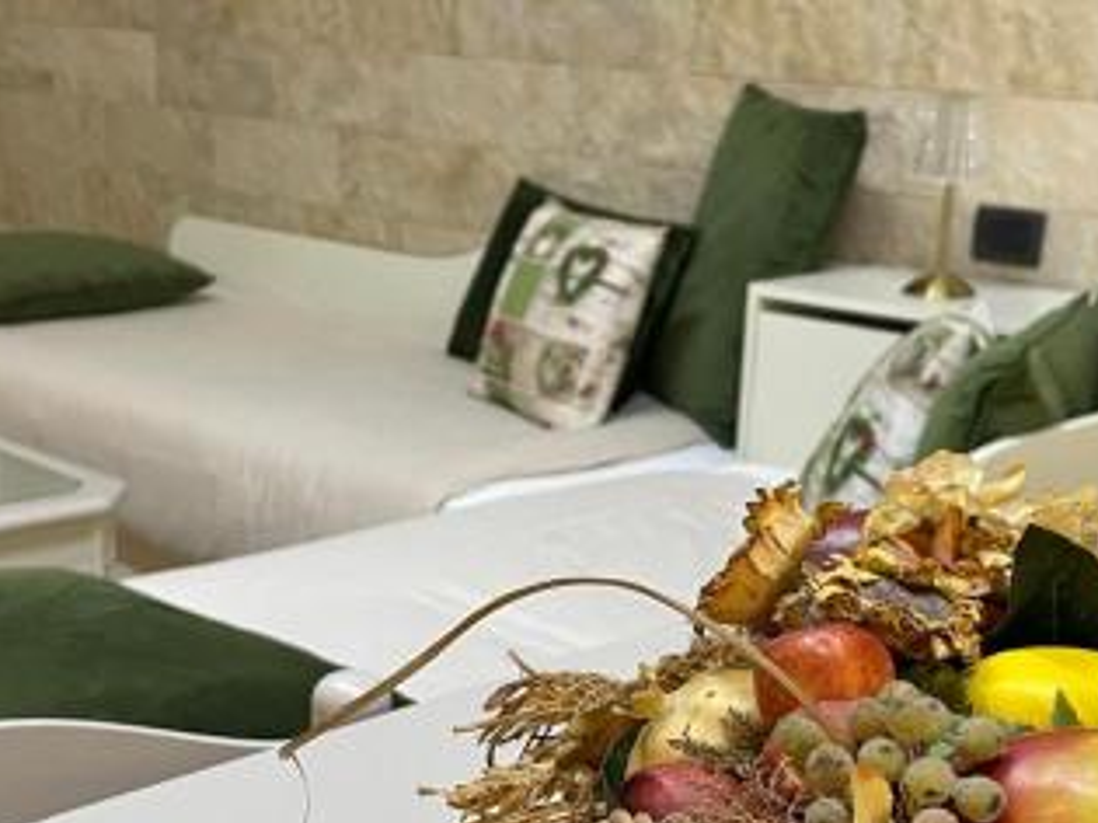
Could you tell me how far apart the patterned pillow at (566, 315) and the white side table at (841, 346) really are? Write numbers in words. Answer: Fifty-one centimetres
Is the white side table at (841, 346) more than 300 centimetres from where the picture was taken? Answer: Yes
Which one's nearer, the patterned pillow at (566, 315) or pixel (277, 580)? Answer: Pixel (277, 580)
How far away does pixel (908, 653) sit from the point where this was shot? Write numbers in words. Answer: Two hundred eighteen centimetres
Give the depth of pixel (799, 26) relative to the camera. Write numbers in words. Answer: Four hundred ninety-one centimetres
